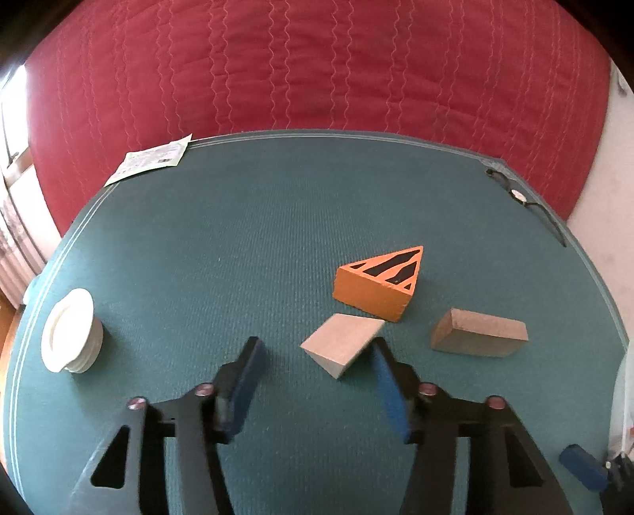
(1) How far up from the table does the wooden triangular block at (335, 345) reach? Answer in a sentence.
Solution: It stands 0.021 metres high.
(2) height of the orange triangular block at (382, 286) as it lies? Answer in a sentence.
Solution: I'd say 0.030 metres.
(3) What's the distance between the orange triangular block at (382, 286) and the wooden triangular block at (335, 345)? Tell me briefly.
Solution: Best guess: 0.038 metres.
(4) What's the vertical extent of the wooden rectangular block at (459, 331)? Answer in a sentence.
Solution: It stands 0.028 metres high.
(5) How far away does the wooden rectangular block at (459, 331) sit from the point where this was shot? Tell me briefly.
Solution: 0.108 metres or so.
